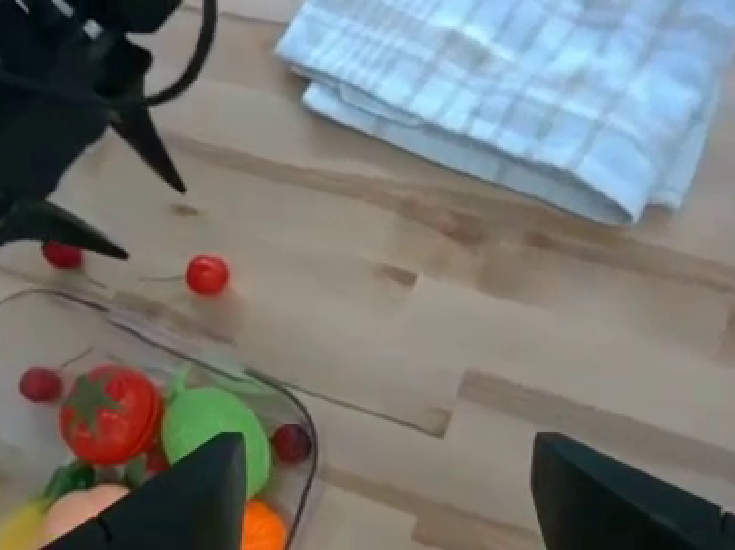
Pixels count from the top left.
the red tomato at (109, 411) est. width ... 5.2 centimetres
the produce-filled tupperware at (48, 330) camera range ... 40.1 centimetres
